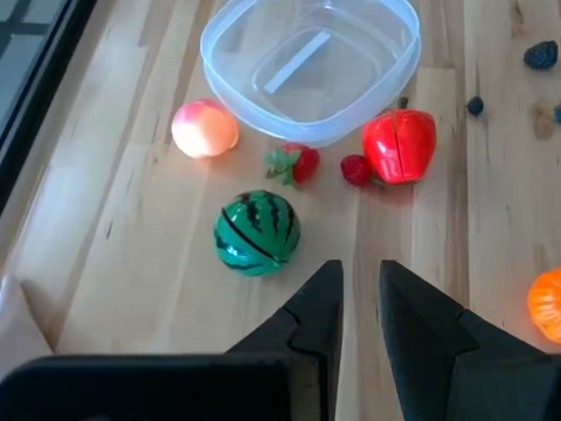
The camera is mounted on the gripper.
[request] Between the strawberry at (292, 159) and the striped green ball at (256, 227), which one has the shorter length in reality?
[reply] The strawberry.
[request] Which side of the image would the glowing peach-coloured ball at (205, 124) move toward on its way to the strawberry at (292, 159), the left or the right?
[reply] Right.
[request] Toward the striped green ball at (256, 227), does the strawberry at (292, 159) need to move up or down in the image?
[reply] Down.
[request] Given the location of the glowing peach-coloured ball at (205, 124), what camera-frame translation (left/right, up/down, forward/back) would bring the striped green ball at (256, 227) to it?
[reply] 5.4 centimeters left, 8.2 centimeters up, 5.8 centimeters forward.
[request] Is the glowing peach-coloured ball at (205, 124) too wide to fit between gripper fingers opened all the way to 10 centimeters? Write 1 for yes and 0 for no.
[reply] 0
